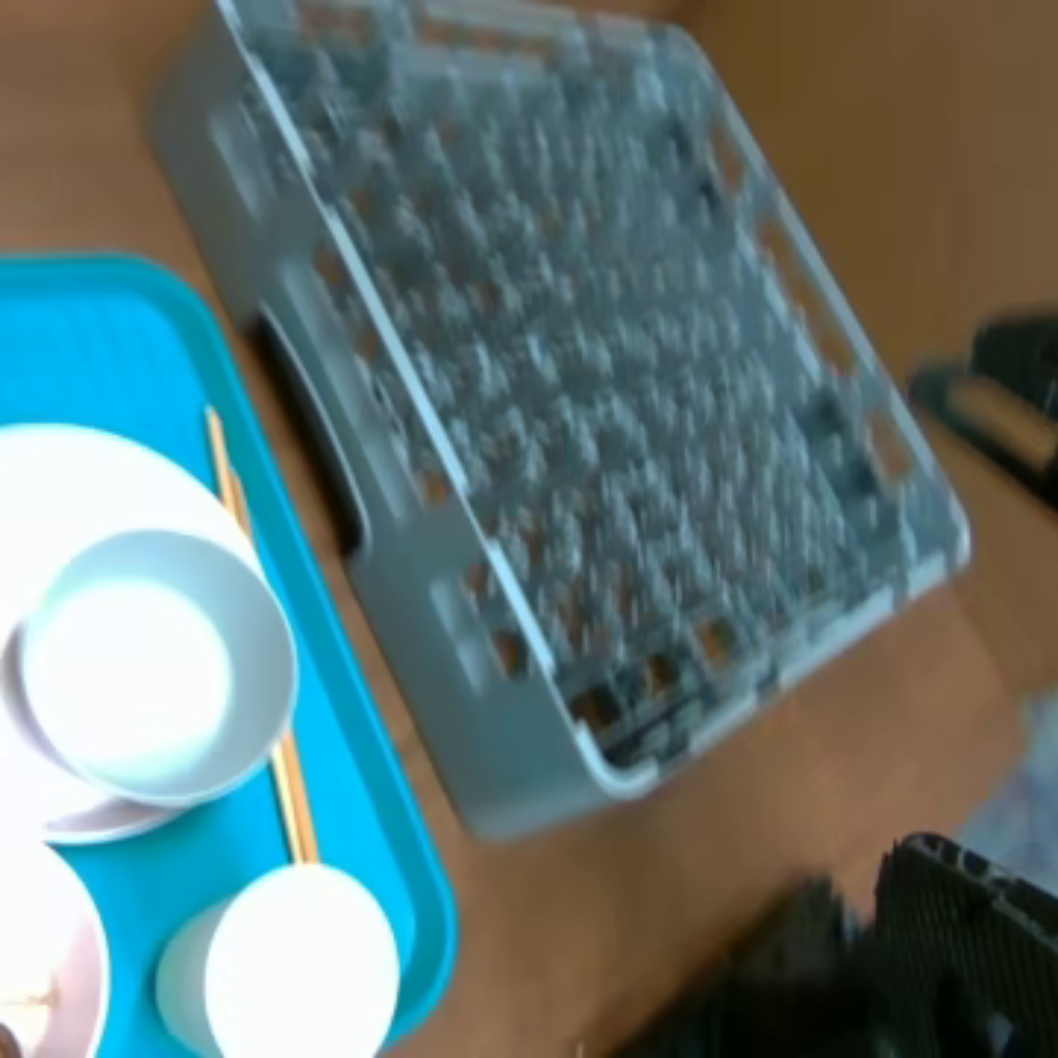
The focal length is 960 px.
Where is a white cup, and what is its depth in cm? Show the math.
Pixel: (277, 974)
Edge pixels: (163, 961), (398, 961)
Size in pixels = 398 - 163 = 235 px
True size ≈ 9.1 cm
Depth = focal length · true size / size in pixels = 960 · 9.1 / 235 = 37.2 cm
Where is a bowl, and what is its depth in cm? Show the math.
Pixel: (160, 659)
Edge pixels: (47, 589), (274, 741)
Size in pixels = √((274 - 47)² + (741 - 589)²) = 273 px
True size ≈ 12.0 cm
Depth = focal length · true size / size in pixels = 960 · 12.0 / 273 = 42.2 cm
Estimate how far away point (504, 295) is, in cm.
65.9
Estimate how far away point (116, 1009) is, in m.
0.384
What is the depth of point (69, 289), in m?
0.497
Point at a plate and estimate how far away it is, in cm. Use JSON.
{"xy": [16, 495], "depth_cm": 43.1}
